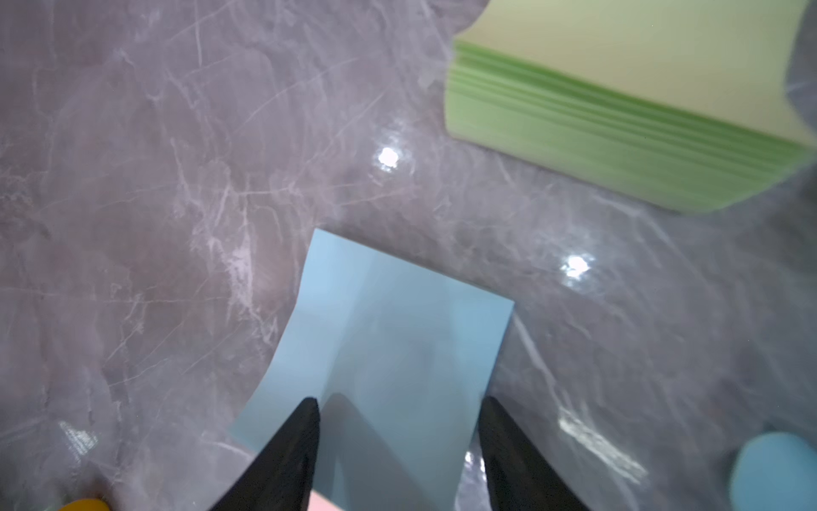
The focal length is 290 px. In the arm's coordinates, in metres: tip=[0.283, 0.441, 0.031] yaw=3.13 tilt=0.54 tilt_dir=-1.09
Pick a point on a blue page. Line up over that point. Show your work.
Blue page: at (388, 318)
Where the gripper would land: (412, 392)
Offset right in the image ≈ -0.007 m
Offset up in the image ≈ 0.027 m
Image right, in the arm's axes = (cos(yaw), sin(yaw)) = (cos(3.13), sin(3.13)) = (-1.000, 0.012)
Image up, in the arm's axes = (-sin(yaw), cos(yaw)) = (-0.012, -1.000)
Move = offset right * image right + offset up * image up = -0.007 * (-1.000, 0.012) + 0.027 * (-0.012, -1.000) = (0.007, -0.027) m
Goal = tip + move = (0.283, 0.441) + (0.007, -0.027) = (0.290, 0.414) m
Length of the move = sqrt(0.007^2 + (-0.027)^2) = 0.028 m
Lined up before the move (within 0.02 m)? 0.028 >= 0.02, so no
